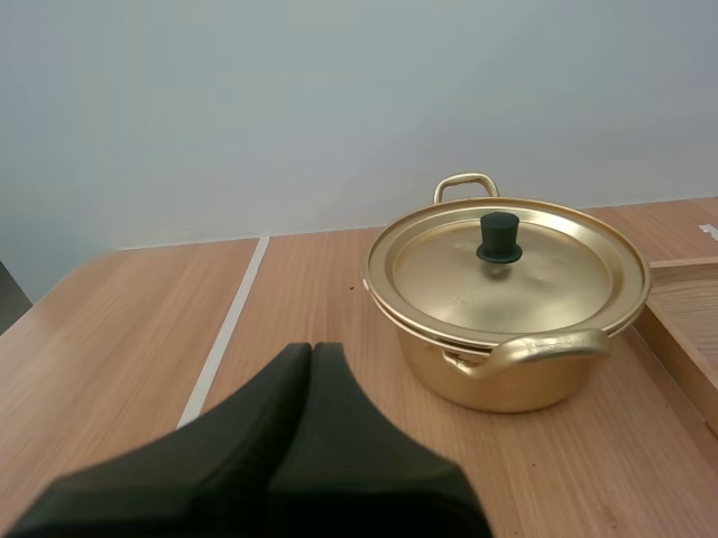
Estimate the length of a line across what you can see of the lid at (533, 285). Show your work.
Physical span ≈ 16.9 cm
Edge pixels: (385, 229), (630, 322)
Span in the image = √((630 − 385)² + (322 − 229)²) = 262 px
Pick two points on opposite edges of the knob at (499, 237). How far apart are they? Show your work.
Physical span ≈ 3.1 cm
Edge pixels: (499, 212), (499, 262)
Span in the image = 262 − 212 = 50 px
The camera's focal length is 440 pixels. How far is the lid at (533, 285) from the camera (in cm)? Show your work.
Distance from the camera = focal length × physical span ÷ span in the image = 440 × 16.9 ÷ 262 = 28.4 cm
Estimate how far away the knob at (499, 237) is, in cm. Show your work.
Distance from the camera = focal length × physical span ÷ span in the image = 440 × 3.1 ÷ 50 = 27.3 cm
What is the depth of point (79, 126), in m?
0.430
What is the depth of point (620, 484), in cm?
22.2
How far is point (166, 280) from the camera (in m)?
0.443
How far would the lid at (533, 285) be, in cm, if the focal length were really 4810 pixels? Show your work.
Distance from the camera = focal length × physical span ÷ span in the image = 4810 × 16.9 ÷ 262 = 310.3 cm
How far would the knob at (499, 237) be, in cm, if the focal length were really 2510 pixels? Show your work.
Distance from the camera = focal length × physical span ÷ span in the image = 2510 × 3.1 ÷ 50 = 155.6 cm
